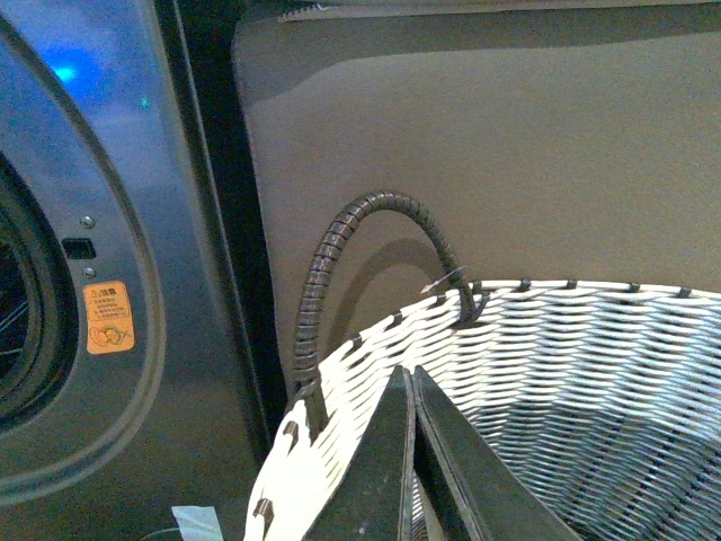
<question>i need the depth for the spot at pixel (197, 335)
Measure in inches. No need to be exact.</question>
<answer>Depth: 13 in.</answer>
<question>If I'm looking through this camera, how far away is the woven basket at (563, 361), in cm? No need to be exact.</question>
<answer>I'd estimate 34 cm.</answer>
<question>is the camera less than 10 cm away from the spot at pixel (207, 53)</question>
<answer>No</answer>
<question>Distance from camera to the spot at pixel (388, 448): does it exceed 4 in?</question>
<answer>No</answer>
